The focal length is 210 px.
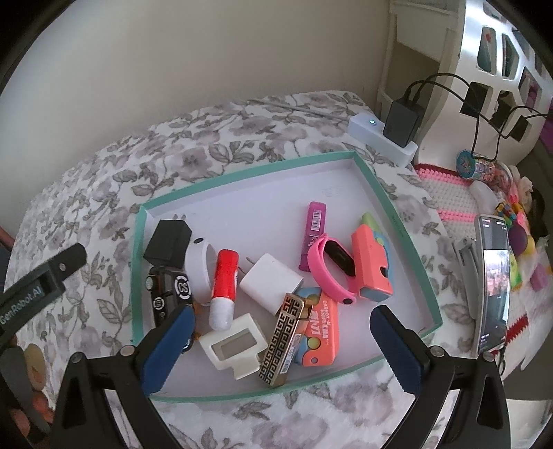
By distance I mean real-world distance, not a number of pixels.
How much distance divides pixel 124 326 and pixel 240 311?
0.507ft

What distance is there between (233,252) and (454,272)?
0.845 feet

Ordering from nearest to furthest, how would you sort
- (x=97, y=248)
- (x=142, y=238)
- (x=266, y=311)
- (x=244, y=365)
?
(x=244, y=365)
(x=266, y=311)
(x=142, y=238)
(x=97, y=248)

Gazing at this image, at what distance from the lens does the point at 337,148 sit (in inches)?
11.48

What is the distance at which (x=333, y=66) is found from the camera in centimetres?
36.1

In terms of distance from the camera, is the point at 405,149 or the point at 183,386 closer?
the point at 183,386

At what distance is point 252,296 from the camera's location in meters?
0.178

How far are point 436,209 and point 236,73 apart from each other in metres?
0.481

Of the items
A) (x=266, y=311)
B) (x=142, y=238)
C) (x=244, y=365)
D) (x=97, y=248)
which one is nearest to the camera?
(x=244, y=365)

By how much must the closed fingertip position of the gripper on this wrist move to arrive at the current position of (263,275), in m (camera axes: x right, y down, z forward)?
(-0.016, -0.009, 0.052)

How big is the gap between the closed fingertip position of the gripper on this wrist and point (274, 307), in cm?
4.3

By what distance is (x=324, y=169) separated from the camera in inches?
10.27

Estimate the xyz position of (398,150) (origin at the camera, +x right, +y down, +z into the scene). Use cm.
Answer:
(17.3, -13.7, 25.5)

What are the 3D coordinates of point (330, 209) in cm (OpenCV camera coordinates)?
(5.8, -3.9, 23.9)

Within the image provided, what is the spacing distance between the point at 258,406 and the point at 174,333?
13.3 centimetres

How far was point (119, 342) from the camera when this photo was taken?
0.597ft

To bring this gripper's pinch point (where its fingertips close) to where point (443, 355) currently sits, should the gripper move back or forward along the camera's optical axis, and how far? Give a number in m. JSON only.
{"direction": "back", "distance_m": 0.074}

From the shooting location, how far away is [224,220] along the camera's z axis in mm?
242

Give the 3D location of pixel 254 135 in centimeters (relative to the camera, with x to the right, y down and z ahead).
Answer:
(-4.2, -17.7, 31.6)

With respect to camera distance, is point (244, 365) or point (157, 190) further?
point (157, 190)

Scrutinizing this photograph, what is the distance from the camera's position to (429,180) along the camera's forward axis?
0.892 ft

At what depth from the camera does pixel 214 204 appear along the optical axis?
25.3 centimetres

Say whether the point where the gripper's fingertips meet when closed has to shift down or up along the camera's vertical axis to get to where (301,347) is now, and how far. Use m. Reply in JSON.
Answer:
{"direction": "down", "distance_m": 0.049}

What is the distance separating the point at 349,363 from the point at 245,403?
104 mm

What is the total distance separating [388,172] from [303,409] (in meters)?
0.311

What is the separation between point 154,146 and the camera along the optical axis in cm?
34.0

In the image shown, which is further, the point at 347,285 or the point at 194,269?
the point at 347,285
